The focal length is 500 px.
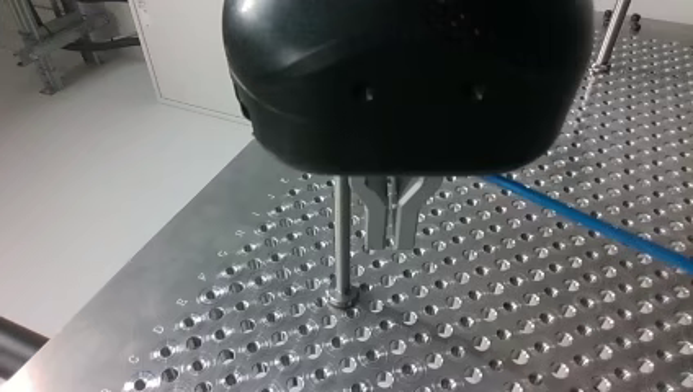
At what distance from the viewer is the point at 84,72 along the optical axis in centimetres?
195.9

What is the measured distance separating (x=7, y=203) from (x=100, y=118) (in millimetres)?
445

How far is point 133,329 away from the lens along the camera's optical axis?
0.895ft

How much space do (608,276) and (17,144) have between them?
1.816m

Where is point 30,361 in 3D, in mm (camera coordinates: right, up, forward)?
(-166, -80, 258)

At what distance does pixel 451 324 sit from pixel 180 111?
1665mm

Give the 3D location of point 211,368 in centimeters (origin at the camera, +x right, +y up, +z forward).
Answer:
(-7.1, -8.3, 25.6)

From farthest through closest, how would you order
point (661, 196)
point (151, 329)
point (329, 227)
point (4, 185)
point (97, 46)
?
point (97, 46)
point (4, 185)
point (661, 196)
point (329, 227)
point (151, 329)

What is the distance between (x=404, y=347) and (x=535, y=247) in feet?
0.379

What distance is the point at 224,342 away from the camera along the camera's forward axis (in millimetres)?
267

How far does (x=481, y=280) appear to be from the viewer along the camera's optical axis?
0.981ft

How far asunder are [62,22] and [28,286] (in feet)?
3.598

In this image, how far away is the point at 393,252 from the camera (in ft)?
1.034

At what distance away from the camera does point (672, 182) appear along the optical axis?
36.9 cm

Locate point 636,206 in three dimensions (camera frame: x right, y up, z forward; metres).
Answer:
(0.200, 0.000, 0.349)

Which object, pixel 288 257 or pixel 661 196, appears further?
pixel 661 196

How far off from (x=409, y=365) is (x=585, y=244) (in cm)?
14.8

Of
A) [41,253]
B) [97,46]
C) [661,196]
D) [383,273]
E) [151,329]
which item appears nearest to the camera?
[151,329]

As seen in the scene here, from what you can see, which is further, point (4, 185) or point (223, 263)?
point (4, 185)

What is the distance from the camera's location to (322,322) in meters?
0.278

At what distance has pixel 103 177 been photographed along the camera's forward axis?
1.490 meters

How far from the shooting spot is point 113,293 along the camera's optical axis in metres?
0.291

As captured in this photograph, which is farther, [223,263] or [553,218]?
[553,218]
